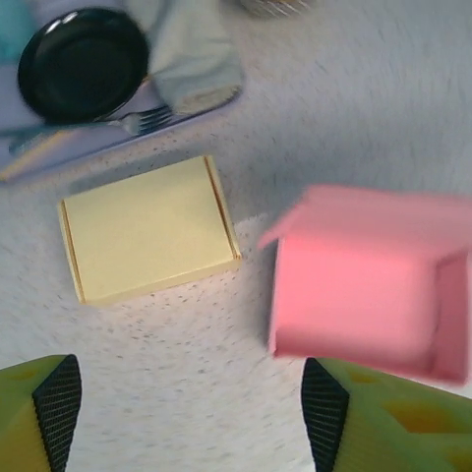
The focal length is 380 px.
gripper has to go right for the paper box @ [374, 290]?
yep

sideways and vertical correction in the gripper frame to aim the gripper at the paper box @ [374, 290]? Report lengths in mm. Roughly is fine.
right: 168 millimetres, down: 131 millimetres

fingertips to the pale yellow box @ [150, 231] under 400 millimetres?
yep

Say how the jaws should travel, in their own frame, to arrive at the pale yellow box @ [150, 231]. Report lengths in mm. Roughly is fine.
left: 36 millimetres, down: 82 millimetres, forward: 243 millimetres

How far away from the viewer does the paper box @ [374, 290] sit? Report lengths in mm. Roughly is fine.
349 millimetres

